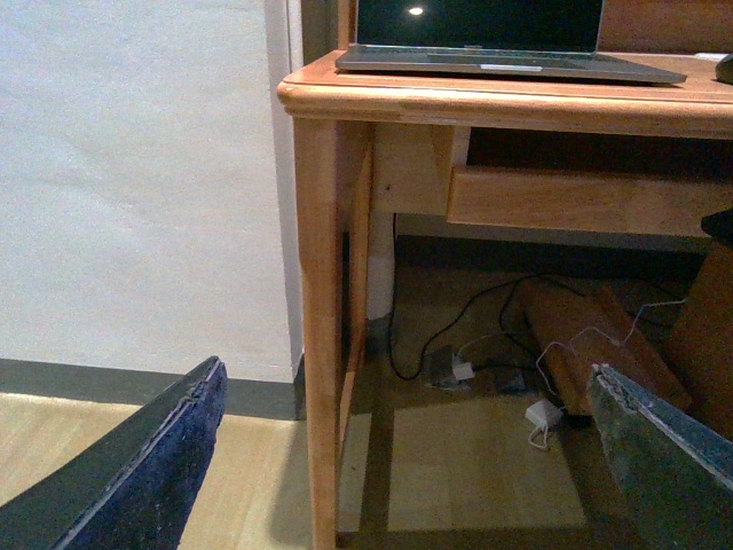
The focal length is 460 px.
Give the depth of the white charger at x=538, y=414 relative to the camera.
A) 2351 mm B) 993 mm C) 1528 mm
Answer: B
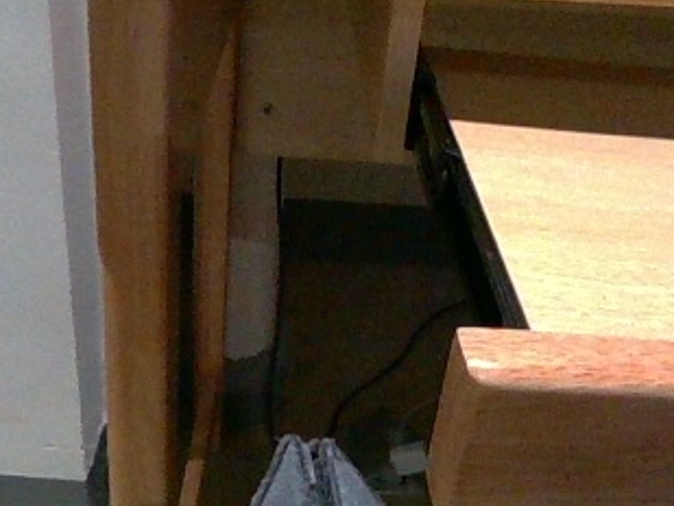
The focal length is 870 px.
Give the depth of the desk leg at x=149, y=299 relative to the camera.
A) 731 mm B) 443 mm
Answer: B
